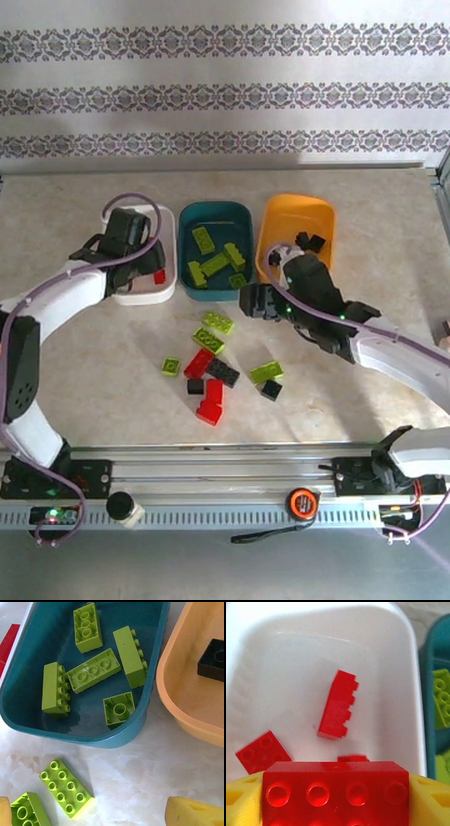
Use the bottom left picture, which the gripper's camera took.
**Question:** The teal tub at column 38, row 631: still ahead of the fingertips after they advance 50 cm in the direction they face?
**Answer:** no

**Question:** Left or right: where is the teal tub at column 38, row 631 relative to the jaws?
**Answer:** left

